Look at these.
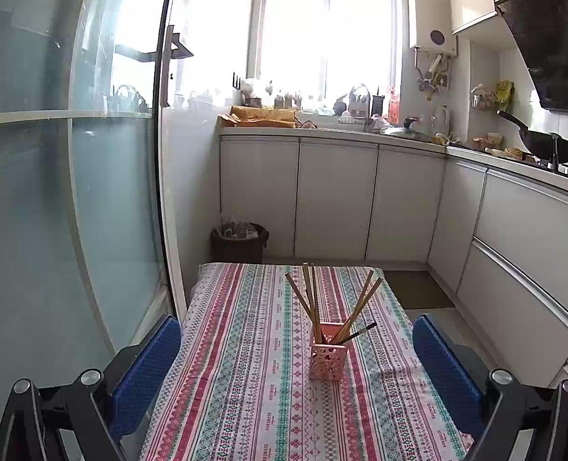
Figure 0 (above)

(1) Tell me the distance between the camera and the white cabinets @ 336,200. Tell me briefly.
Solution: Looks like 1.5 m.
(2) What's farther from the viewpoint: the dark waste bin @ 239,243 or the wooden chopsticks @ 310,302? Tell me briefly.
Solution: That's the dark waste bin.
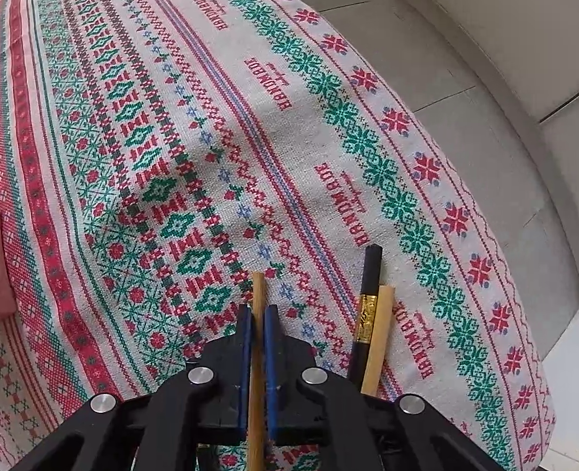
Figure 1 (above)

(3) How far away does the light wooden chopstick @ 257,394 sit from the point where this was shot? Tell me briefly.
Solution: 0.1 m.
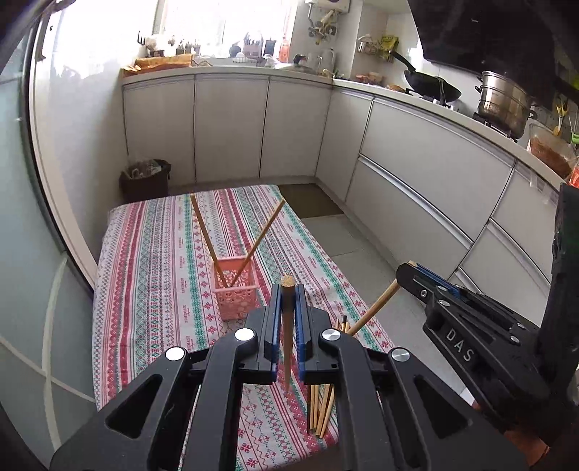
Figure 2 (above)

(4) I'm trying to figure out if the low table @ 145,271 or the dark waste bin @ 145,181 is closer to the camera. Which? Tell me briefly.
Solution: I'd say the low table.
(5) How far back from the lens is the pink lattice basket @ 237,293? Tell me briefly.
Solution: Roughly 0.4 m from the viewpoint.
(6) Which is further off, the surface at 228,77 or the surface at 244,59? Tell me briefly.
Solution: I'd go with the surface at 244,59.
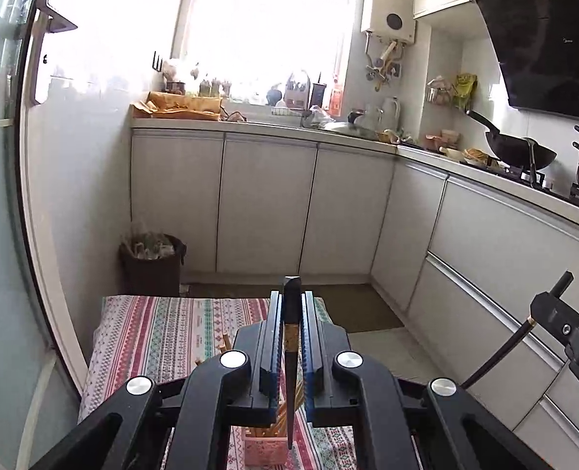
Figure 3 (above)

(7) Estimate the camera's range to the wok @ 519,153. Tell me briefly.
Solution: Roughly 0.8 m.
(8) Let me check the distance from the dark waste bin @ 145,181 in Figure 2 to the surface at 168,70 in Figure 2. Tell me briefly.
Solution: About 0.6 m, straight-line.
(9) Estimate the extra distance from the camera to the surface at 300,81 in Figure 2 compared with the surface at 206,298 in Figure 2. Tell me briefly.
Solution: About 0.6 m further away.
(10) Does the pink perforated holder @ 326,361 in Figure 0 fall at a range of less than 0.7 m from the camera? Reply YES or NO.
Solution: YES
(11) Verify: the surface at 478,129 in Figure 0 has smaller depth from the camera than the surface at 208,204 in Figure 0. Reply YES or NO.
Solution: NO
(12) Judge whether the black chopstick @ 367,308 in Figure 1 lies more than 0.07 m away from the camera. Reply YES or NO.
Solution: YES
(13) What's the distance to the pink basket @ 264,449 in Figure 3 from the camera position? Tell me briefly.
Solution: Maybe 0.4 m.
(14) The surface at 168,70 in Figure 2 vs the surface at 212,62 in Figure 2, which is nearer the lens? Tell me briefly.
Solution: The surface at 168,70 in Figure 2 is closer.
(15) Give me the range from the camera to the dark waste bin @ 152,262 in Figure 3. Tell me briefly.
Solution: Depth: 1.0 m.
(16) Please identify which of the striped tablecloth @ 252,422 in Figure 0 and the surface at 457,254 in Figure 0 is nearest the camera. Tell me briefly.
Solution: The striped tablecloth @ 252,422 in Figure 0 is closer.
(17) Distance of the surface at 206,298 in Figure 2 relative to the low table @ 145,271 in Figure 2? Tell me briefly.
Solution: Roughly 0.2 m.
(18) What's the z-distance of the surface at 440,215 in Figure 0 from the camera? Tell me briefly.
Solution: Maybe 1.4 m.
